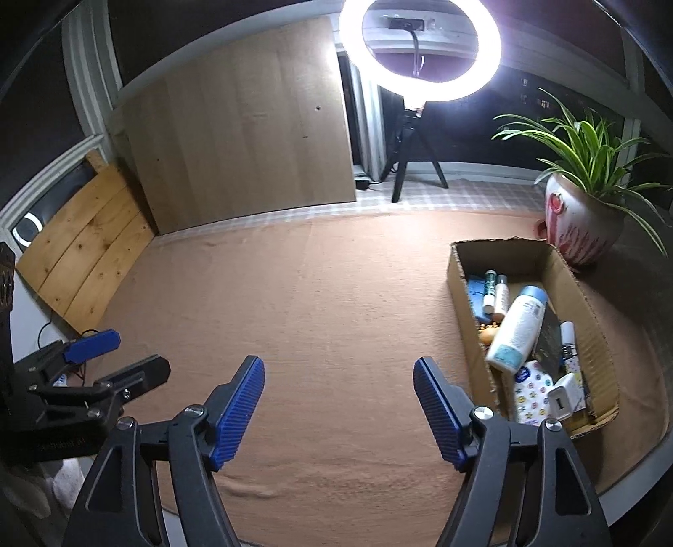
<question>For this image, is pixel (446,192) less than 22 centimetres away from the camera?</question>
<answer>nope</answer>
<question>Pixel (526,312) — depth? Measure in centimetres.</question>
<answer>Approximately 24.2 centimetres.</answer>
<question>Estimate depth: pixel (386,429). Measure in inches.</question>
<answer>The depth is 9.3 inches.</answer>
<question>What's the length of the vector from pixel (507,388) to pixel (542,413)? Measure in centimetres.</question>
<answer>Best guess: 5.1 centimetres.</answer>
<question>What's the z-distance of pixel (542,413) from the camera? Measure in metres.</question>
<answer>Roughly 0.174 metres.</answer>
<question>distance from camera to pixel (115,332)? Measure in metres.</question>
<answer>0.172 metres or so.</answer>
